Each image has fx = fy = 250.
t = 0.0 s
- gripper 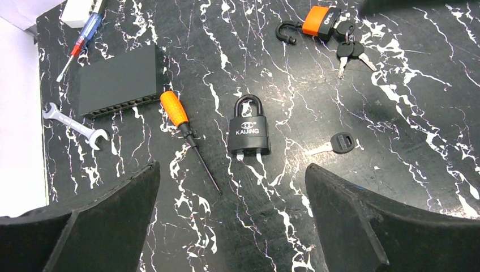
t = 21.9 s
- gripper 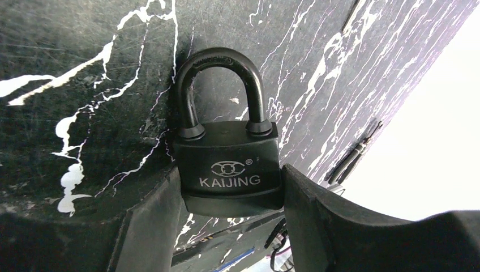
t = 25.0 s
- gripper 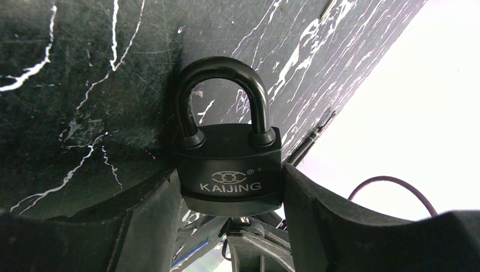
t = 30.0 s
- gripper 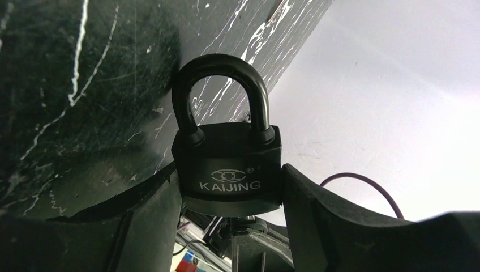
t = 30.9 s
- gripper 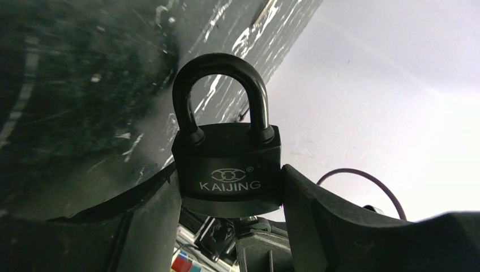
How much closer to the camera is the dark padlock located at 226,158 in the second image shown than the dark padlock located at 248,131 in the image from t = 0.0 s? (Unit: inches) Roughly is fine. 9 in
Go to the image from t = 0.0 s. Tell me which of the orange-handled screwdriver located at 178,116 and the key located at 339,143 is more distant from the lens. the orange-handled screwdriver
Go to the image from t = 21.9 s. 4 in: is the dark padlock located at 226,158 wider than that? no
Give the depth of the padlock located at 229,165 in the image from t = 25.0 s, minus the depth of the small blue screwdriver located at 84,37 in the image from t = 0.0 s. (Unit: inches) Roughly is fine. -15 in
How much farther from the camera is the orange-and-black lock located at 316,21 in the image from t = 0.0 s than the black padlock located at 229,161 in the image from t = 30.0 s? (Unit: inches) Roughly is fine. 9 in
